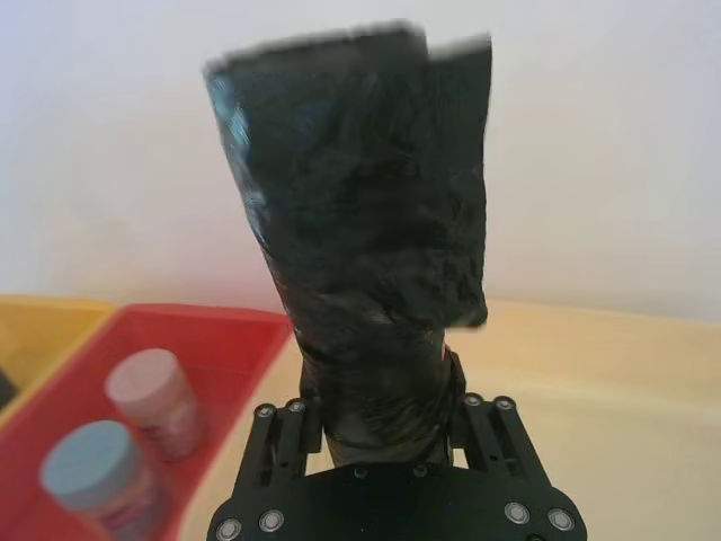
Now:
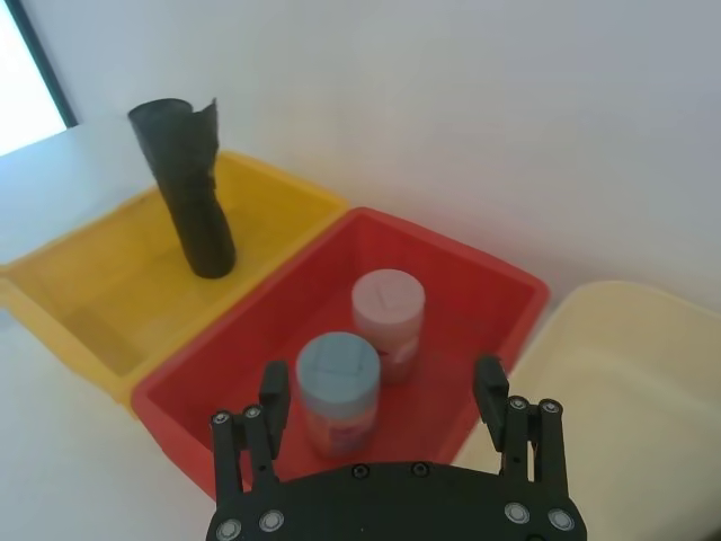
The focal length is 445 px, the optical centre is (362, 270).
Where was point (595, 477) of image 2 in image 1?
hidden
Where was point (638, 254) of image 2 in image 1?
hidden
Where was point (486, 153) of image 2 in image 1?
hidden
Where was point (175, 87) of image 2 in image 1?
out of view
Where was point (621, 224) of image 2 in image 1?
hidden
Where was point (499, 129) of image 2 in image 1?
hidden
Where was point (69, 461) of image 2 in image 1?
out of view
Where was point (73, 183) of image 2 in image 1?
out of view
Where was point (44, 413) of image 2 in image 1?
out of view
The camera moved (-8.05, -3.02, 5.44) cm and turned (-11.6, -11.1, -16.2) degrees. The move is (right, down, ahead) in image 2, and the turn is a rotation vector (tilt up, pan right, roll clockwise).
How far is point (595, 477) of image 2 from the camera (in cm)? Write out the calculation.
Same point in image 1: hidden, so can't triangulate
Depth by eye ≈ 30.4 cm
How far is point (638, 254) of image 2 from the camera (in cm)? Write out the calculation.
Same point in image 1: hidden, so can't triangulate
Depth by eye ≈ 35.3 cm
